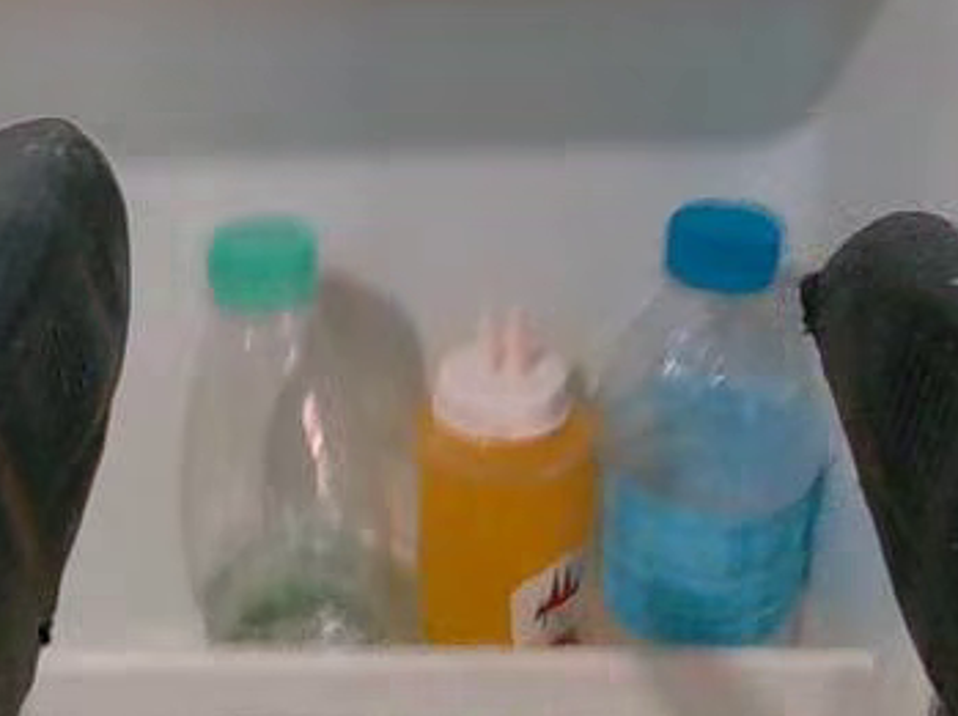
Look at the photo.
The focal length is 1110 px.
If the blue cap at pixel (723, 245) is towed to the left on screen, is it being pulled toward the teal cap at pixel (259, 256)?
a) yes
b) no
a
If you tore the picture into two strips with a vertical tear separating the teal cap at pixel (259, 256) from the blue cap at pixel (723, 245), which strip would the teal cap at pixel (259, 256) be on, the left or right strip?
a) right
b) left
b
